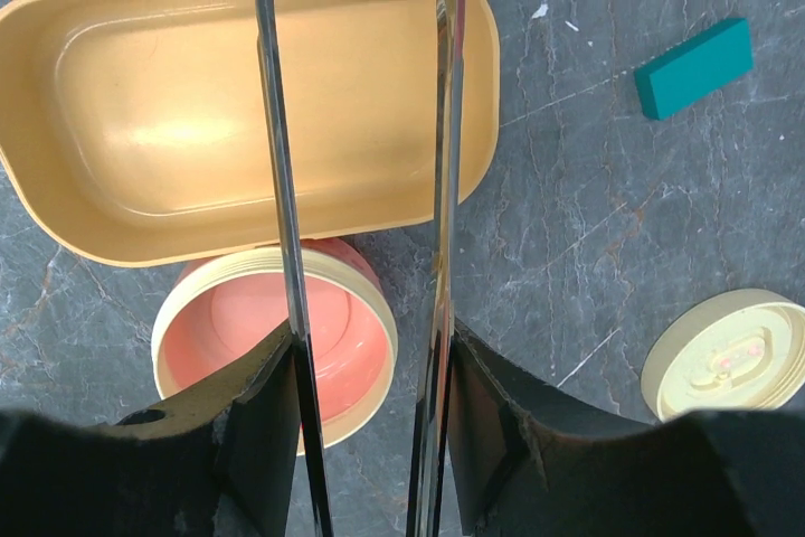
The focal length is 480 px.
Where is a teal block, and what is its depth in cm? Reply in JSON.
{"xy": [710, 58], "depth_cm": 22.8}
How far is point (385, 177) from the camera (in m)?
0.238
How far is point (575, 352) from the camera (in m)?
0.320
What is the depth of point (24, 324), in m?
0.253
